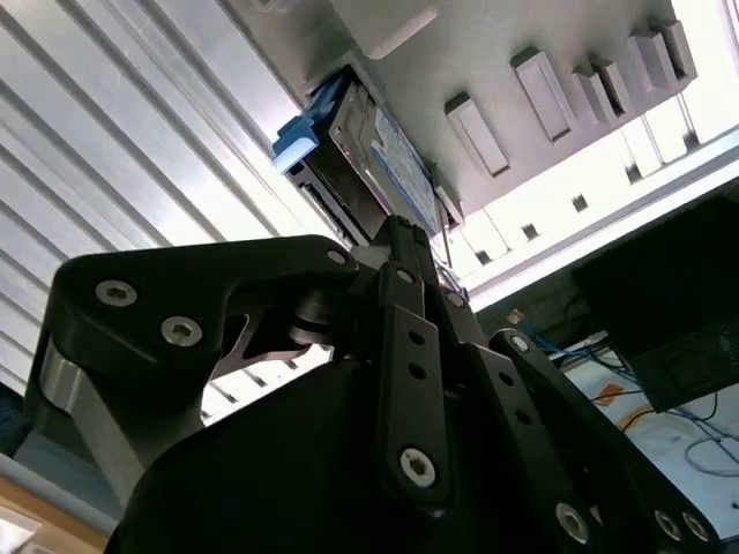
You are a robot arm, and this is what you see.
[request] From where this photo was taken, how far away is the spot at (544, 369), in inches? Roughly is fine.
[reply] 4 inches.
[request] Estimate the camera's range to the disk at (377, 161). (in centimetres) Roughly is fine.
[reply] 19 centimetres.
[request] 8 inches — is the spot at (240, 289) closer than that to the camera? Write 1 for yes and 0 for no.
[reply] 1
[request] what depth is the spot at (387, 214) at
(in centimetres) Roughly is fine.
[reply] 17 centimetres.
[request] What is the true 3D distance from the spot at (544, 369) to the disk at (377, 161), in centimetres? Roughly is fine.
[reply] 11 centimetres.
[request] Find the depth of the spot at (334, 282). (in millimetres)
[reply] 109 millimetres.
